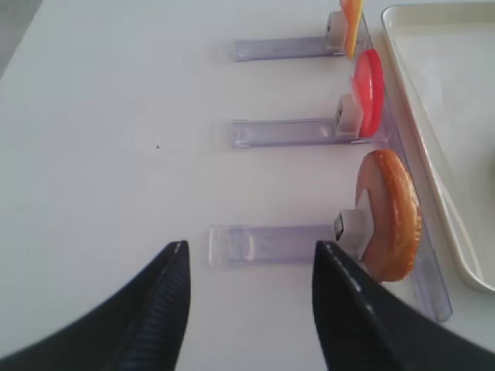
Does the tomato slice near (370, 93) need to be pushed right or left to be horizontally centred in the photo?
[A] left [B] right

A

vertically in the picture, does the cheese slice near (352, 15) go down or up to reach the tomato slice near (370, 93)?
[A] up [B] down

B

